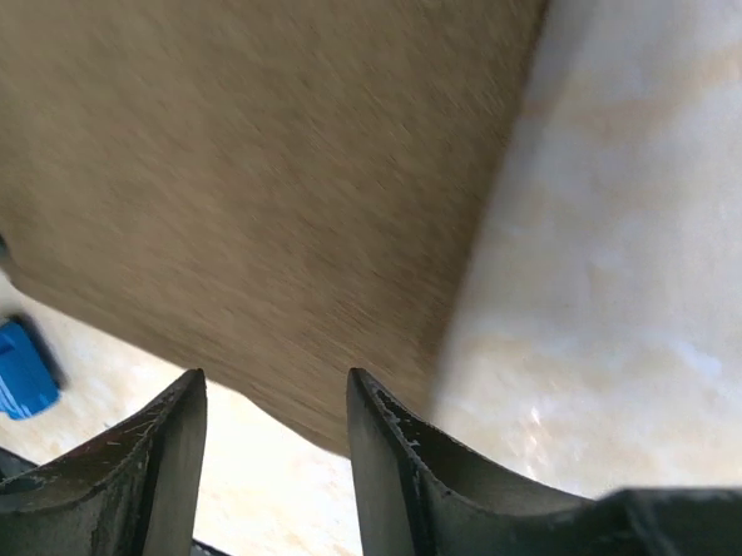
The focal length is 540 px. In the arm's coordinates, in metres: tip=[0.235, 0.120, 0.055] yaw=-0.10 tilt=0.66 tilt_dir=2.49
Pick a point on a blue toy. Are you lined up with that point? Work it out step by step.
Blue toy: at (0, 372)
Where the gripper would land if lowered vertically: (347, 312)
Gap right in the picture ≈ -0.196 m
Gap up in the picture ≈ -0.096 m
Picture right, in the arm's axes = (cos(yaw), sin(yaw)) = (cos(-0.10), sin(-0.10)) = (0.995, -0.100)
Picture up, in the arm's axes = (-sin(yaw), cos(yaw)) = (0.100, 0.995)
Move = gap right · picture right + gap up · picture up = -0.196 · (0.995, -0.100) + (-0.096) · (0.100, 0.995) = (-0.205, -0.076) m
New position = tip + move = (0.235, 0.120) + (-0.205, -0.076) = (0.030, 0.044) m
Distance to move = √((-0.205)² + (-0.076)²) = 0.219 m
Lined up (within 0.02 m)? 0.219 ≥ 0.02, so no
